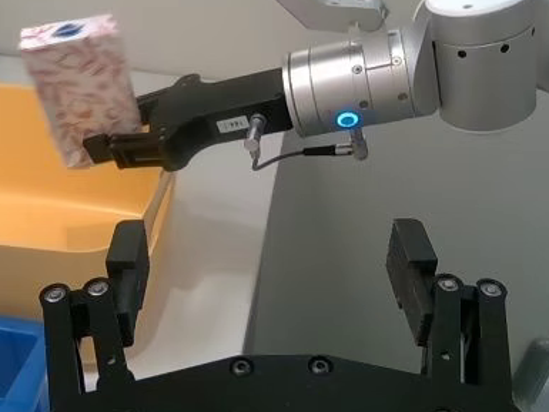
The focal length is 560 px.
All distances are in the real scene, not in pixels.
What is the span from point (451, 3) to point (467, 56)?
30 millimetres

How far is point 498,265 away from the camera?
35.51 inches

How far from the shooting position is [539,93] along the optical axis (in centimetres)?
72.4

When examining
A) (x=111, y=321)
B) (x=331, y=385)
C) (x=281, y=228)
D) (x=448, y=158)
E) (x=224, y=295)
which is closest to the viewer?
(x=331, y=385)

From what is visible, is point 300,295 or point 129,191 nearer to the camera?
point 129,191

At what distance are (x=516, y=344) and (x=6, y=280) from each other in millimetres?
916

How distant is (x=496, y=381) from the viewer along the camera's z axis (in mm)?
135

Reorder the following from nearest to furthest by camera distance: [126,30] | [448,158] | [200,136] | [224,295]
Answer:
1. [200,136]
2. [224,295]
3. [126,30]
4. [448,158]

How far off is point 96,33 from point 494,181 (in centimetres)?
64.5

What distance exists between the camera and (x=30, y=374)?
0.290m

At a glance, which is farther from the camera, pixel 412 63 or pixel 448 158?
pixel 448 158

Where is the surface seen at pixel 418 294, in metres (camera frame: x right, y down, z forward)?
(0.040, 0.024, 0.158)

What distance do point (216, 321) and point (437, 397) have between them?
0.312 m

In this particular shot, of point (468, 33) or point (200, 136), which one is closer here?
point (468, 33)

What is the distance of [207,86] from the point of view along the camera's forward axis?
37.0 centimetres

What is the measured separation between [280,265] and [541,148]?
42.9cm

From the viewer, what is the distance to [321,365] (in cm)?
12.5

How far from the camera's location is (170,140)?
347 millimetres

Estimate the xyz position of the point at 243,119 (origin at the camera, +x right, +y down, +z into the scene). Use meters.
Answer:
(-0.020, -0.055, 0.349)

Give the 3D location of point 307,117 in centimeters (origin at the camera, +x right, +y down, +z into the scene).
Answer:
(2.0, -5.4, 33.8)

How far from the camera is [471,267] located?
909 millimetres

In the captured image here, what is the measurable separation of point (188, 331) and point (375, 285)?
589mm

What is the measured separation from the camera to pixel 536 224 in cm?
84.9
